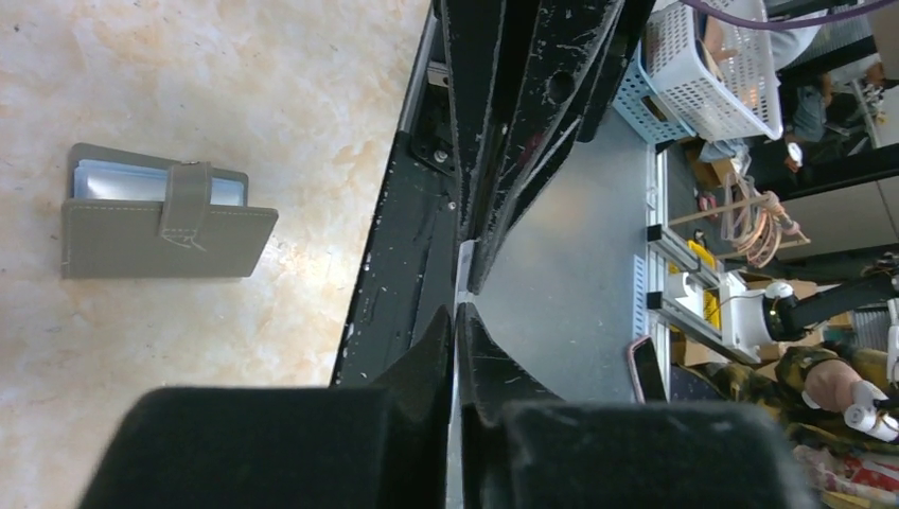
Taken left-right from the claw, the grey card holder located at x=179, y=238 is located 16.7 cm left.
Only counting the approach direction, the grey card holder located at x=179, y=238 is forward of the fingertip plane by 10.3 cm.
